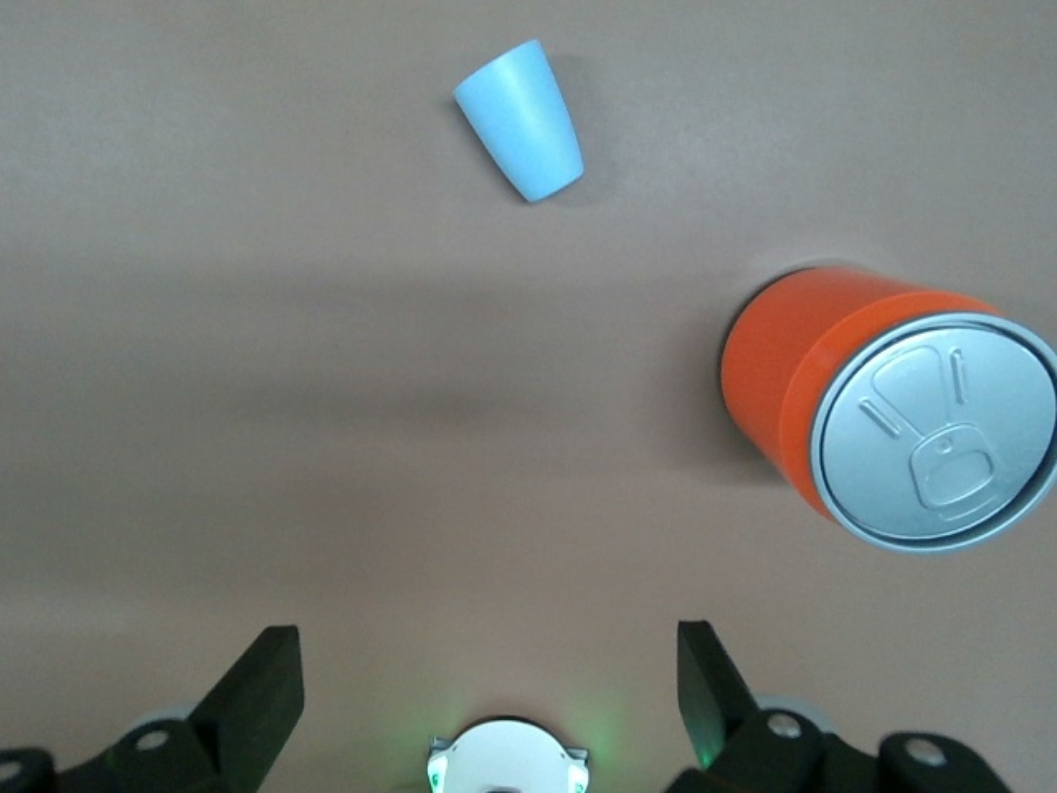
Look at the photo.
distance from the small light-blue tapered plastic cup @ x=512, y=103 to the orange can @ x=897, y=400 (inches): 13.4
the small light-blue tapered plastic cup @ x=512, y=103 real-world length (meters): 0.106
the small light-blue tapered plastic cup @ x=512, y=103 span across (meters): 0.069
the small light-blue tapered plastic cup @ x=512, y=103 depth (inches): 18.9
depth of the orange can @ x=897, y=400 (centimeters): 39.8
